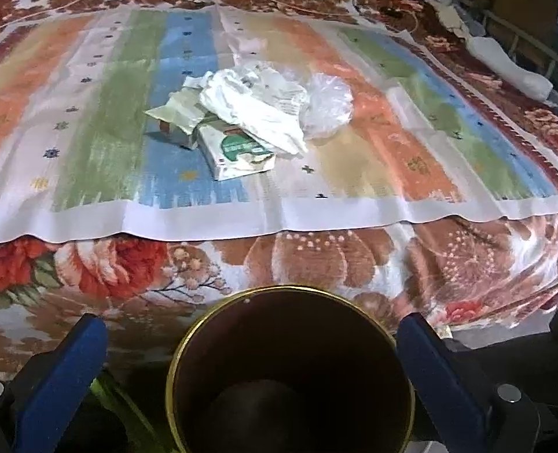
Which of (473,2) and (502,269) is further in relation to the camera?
(473,2)

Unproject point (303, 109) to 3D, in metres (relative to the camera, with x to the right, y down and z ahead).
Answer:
(0.034, -0.159, 0.468)

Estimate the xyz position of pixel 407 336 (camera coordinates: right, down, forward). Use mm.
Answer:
(42, 35, 106)

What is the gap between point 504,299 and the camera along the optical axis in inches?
21.19

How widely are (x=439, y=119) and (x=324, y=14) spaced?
0.667 m

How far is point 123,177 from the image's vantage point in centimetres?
37.4

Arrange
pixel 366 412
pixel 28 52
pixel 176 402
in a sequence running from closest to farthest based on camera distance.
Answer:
pixel 176 402, pixel 366 412, pixel 28 52

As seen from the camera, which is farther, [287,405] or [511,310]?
[511,310]

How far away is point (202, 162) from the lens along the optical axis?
0.416m

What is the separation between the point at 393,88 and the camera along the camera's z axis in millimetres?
675

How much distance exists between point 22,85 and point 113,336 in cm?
49.2

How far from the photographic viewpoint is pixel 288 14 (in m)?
0.994

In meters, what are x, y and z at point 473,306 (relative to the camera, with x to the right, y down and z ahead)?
(0.323, 0.132, 0.516)

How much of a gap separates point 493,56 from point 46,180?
4.507ft

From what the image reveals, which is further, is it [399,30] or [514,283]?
[399,30]

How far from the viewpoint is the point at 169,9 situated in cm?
86.5

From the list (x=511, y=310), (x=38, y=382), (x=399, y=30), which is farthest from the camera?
(x=399, y=30)

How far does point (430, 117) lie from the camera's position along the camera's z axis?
636 millimetres

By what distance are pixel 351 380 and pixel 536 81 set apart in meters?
1.084

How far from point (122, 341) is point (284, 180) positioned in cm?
29.1

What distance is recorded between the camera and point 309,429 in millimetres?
495

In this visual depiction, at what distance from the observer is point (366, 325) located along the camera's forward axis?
1.242ft

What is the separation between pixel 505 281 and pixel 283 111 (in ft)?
1.412
